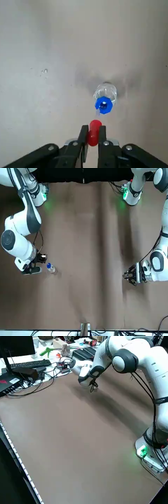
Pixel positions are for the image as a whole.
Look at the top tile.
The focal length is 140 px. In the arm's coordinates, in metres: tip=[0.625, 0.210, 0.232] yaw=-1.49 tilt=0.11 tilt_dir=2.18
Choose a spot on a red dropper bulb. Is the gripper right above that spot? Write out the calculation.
Red dropper bulb: pixel (94, 131)
Where the gripper would land: (94, 132)
Gap right in the picture: about 0.002 m
Gap up in the picture: about 0.007 m
Picture right, in the arm's axes = (cos(yaw), sin(yaw)) = (cos(-1.49), sin(-1.49)) = (0.081, -0.997)
Picture up, in the arm's axes = (-sin(yaw), cos(yaw)) = (0.997, 0.081)
Move = gap right * picture right + gap up * picture up = 0.002 * (0.081, -0.997) + 0.007 * (0.997, 0.081) = (0.007, -0.001) m
New position = tip + move = (0.625, 0.210) + (0.007, -0.001) = (0.632, 0.209) m
Distance to move = sqrt(0.007^2 + (-0.001)^2) = 0.007 m
Lined up (within 0.02 m)? 0.007 < 0.02, so yes
